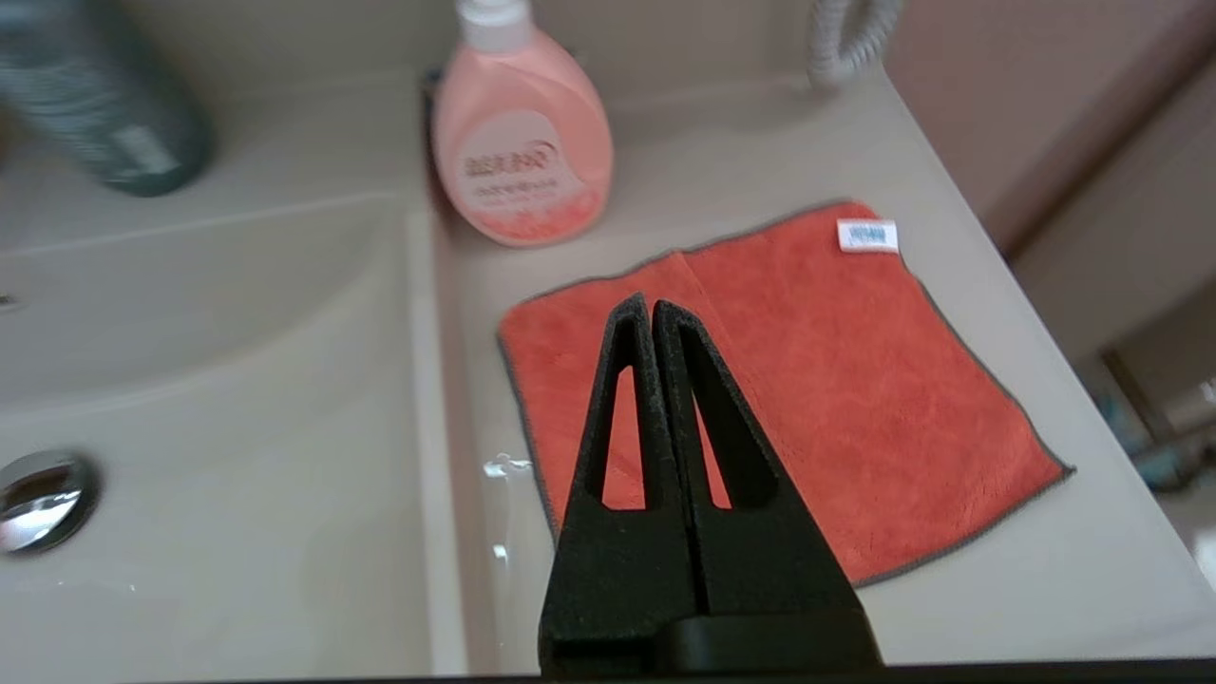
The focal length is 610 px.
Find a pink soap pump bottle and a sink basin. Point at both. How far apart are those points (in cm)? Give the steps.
Pink soap pump bottle: pixel (521, 136), depth ≈ 31.5 cm
Sink basin: pixel (204, 338), depth ≈ 41.3 cm
Difference in the image plane ≈ 25.3 cm
Depth difference = 41.3 - 31.5 = 9.8 cm
Straight-line distance = √(difference in the image plane² + depth difference²) = √(25.3² + 9.8²) = 27.1 cm
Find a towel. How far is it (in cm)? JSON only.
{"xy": [918, 459], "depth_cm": 34.7}
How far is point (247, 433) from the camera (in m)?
0.41
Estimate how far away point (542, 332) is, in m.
0.38
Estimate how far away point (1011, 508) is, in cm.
33.1
